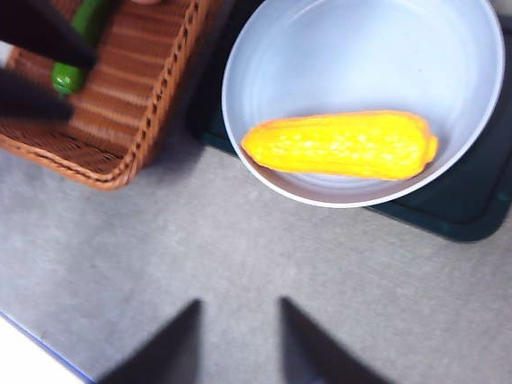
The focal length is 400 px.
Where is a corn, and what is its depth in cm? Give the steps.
Pixel: (339, 144)
Opposite edges: (241, 145), (438, 145)
Span in the image = 438 - 241 = 197 px
Real span: about 13.9 cm
Distance = focal length * real span / span in the image = 400 * 13.9 / 197 = 28.2 cm
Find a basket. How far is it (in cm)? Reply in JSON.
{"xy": [138, 79], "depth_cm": 39.2}
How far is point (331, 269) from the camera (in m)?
0.310
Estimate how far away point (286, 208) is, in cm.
33.1
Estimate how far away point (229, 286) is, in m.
0.336
